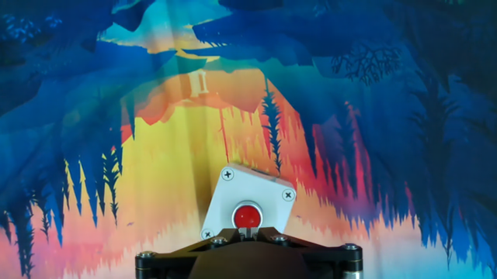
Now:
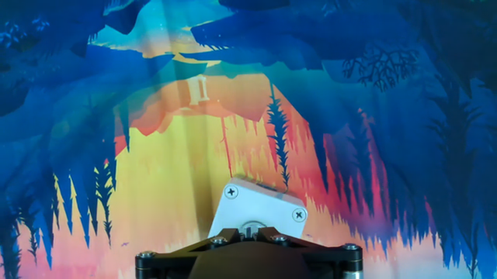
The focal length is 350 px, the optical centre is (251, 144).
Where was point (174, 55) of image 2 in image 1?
[176, 51]
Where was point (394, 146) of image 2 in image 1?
[377, 136]
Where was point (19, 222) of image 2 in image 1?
[33, 204]
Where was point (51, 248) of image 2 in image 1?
[62, 227]
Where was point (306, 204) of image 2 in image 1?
[296, 188]
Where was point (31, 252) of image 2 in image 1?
[43, 231]
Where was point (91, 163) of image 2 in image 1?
[99, 150]
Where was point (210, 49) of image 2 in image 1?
[210, 45]
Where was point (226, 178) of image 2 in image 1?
[223, 163]
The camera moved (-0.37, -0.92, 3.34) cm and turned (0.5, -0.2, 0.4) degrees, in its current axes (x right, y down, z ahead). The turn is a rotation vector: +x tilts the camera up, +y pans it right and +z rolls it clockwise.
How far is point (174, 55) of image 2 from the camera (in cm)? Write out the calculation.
Match in image 1: (176, 51)
Lens distortion: small
With the camera's turn undone = (176, 51) rotated by (-0.5, 0.2, -0.4) degrees = (177, 55)
Shift in x = 177 - 174 = 3 px, too small to triangulate
Estimated depth ≈ 37.1 cm
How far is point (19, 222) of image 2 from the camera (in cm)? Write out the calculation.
Match in image 1: (33, 204)
Lens distortion: small
With the camera's turn undone = (33, 204) rotated by (-0.5, 0.2, -0.4) degrees = (35, 209)
Shift in x = 35 - 19 = 16 px
Pixels from centre = 35 - 251 = -216 px
Depth = (focal length · move right - pixels from centre · move ahead) / shift = (350 · (-0.37) - (-216) · 3.34) / 16 = (-129.5 - (-721.44)) / 16 = 591.94 / 16 = 37.0 cm
